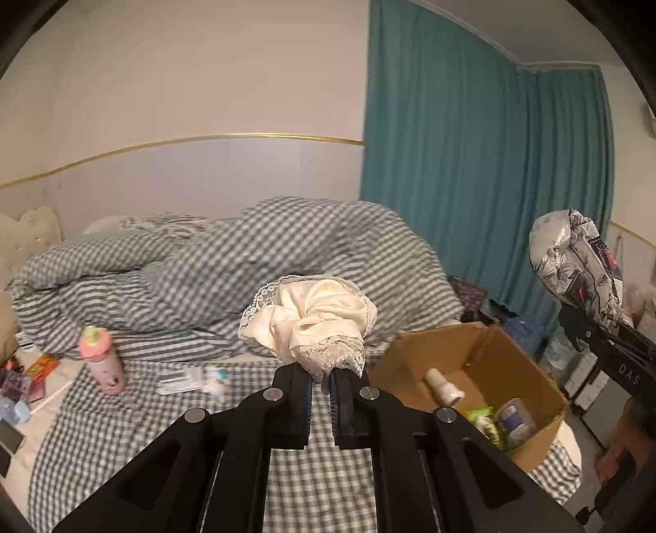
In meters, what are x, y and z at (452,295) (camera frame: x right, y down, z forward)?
(0.390, 0.043, 0.664)

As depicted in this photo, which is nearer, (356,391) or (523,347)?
(356,391)

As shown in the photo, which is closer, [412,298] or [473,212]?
[412,298]

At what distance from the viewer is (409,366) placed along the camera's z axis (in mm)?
470

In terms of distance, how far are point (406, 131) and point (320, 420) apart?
1570 mm

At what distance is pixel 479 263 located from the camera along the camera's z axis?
1913 millimetres

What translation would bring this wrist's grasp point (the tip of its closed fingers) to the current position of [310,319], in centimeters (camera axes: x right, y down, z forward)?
(-0.3, -1.7, -1.5)

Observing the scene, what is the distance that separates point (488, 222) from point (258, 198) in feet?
5.941

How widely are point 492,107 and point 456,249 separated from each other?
4.156ft

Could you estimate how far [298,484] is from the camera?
30.0cm

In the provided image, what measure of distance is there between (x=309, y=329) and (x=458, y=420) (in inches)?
2.92

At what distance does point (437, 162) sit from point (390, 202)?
0.466 metres

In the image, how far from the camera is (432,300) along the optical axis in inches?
24.28

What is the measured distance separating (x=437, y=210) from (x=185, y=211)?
162.4 cm

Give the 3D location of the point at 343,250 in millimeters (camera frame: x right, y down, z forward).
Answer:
(61, -74, 609)

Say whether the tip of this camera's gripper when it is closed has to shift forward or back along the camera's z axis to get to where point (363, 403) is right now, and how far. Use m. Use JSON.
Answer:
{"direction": "back", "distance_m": 0.057}

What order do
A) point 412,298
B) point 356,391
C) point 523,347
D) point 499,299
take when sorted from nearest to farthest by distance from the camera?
point 356,391, point 412,298, point 523,347, point 499,299

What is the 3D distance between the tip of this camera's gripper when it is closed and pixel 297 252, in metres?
0.402

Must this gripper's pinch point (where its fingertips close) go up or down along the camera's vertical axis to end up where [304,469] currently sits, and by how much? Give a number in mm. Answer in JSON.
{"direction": "down", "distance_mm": 271}

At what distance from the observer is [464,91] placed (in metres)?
1.203

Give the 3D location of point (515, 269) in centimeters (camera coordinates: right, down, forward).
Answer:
(185.8, -11.0, 185.7)

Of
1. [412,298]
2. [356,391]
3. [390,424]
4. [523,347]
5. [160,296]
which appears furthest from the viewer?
[523,347]

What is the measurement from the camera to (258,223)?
0.496 metres

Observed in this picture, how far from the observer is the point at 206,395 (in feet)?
1.482

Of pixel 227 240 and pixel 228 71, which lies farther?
pixel 228 71

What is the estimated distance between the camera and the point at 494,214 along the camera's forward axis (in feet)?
5.576

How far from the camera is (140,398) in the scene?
1.315 feet
